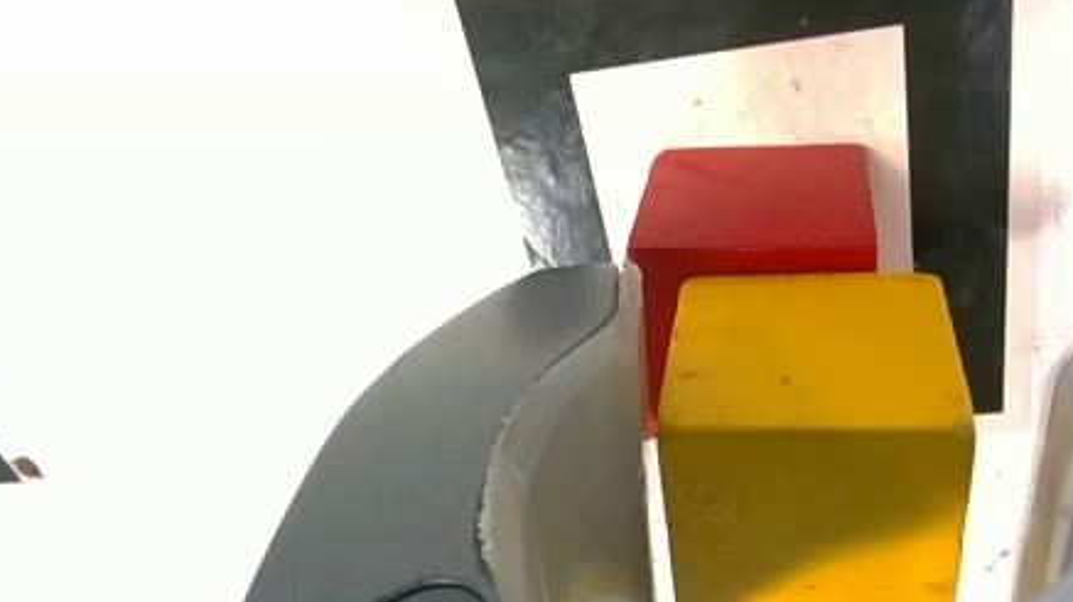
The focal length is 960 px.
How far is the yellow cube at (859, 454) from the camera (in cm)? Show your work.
True span ≈ 3.7 cm
Edge pixels: (659, 454), (973, 454)
Span in the image = 973 − 659 = 314 px
Depth = focal length × true span ÷ span in the image = 960 × 3.7 ÷ 314 = 11.3 cm
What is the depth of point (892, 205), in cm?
18.6
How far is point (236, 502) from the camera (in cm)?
26.5
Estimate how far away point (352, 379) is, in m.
0.232
